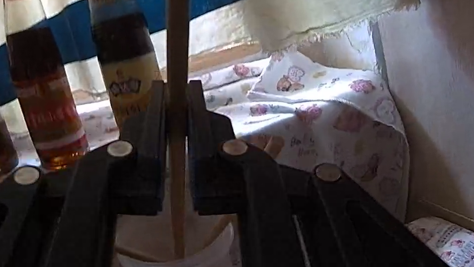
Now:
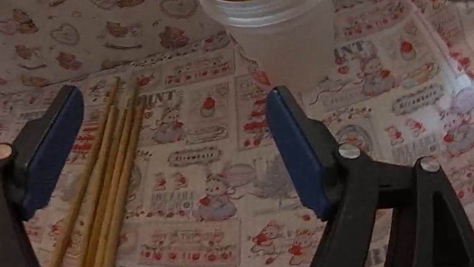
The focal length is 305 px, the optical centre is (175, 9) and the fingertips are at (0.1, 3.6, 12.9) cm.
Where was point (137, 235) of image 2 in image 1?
out of view
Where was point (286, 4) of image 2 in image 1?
[188, 264]
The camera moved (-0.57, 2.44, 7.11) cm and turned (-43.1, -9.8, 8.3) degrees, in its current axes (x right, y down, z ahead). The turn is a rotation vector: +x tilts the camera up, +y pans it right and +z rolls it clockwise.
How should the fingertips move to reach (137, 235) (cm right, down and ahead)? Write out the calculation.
Same point in image 1: out of view, so can't triangulate
Estimated depth ~ 17.7 cm
Right of the camera ~ -2.8 cm
Down from the camera ~ 16.5 cm
From the fingertips = (right, down, depth) - fingertips = (-2.8, 16.5, 17.7) - (0.1, 3.6, 12.9) = (-2.9, 12.9, 4.8) cm
If I closed now, would that point be between the fingertips? no
